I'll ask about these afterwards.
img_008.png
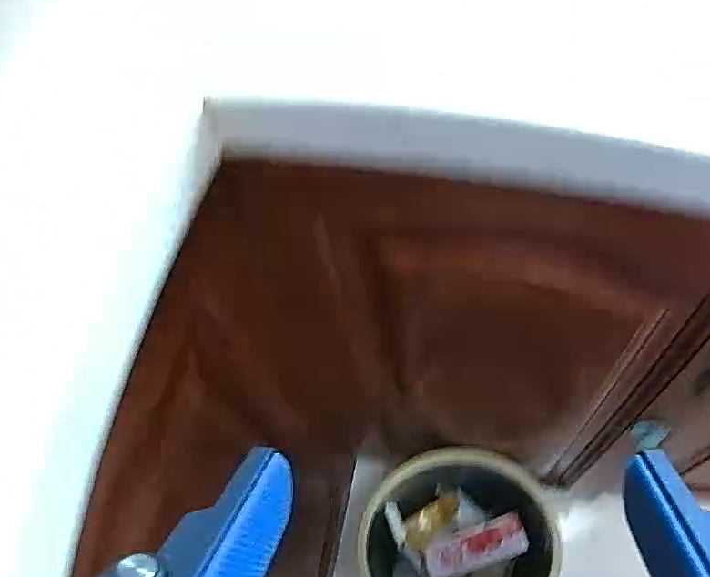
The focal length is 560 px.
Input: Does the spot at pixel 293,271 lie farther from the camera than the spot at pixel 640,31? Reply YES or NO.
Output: YES.
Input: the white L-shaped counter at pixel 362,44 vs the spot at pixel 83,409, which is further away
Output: The white L-shaped counter at pixel 362,44.
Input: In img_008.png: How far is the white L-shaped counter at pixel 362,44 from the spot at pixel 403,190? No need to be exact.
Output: Roughly 8 centimeters.
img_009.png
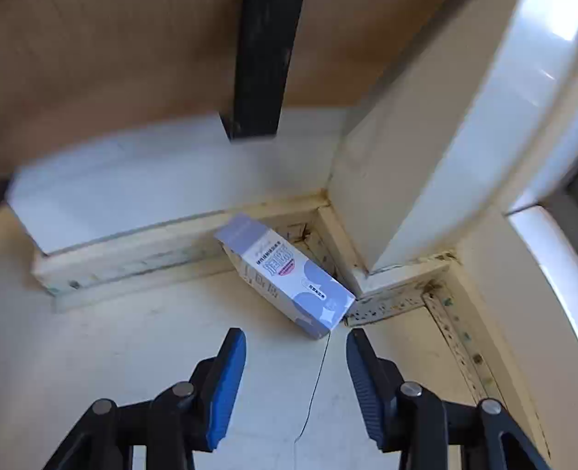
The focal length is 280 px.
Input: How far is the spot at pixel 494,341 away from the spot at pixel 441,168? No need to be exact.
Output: Roughly 19 centimeters.
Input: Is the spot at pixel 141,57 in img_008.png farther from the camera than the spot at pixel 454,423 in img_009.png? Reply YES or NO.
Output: YES.
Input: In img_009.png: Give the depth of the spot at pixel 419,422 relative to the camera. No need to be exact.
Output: Roughly 6 centimeters.
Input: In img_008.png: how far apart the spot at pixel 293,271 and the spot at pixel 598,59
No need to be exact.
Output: Roughly 24 centimeters.
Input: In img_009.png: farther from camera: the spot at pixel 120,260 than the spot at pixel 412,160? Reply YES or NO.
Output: YES.
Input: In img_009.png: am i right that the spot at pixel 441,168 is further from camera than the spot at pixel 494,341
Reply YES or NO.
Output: NO.
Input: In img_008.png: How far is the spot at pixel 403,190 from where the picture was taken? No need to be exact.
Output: Roughly 28 centimeters.
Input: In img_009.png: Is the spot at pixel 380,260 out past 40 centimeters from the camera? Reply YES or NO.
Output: NO.
